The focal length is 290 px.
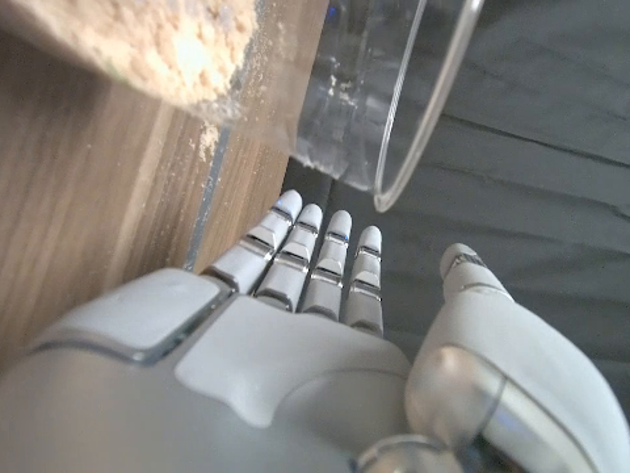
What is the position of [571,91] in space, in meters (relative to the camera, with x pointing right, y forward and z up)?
(0.507, 0.517, 0.265)

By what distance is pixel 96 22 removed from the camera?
0.081 m

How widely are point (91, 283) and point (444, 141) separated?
54.0 cm

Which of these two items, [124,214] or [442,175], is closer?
[124,214]

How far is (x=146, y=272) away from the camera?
19.9 cm

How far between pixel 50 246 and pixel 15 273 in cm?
1.4

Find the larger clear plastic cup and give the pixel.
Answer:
(377, 92)

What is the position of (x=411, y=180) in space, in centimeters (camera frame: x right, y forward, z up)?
(18.2, 52.2, 9.5)

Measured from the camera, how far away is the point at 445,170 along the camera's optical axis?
1.706ft

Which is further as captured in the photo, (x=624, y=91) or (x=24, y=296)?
(x=624, y=91)

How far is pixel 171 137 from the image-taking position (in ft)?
0.633

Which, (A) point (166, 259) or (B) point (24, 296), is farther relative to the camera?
(A) point (166, 259)

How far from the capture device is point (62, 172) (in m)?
0.130

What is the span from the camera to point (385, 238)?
520 mm

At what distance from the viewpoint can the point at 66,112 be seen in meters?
0.127

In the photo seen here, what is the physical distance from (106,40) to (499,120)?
61.8cm

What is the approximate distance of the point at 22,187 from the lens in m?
0.118

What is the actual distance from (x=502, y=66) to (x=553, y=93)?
4.49 inches
